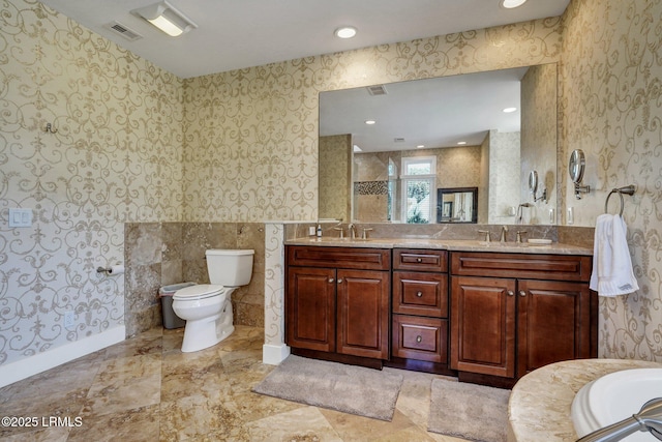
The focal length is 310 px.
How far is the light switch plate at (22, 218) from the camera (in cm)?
206.6
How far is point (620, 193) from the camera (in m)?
1.412
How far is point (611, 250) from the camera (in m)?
1.401
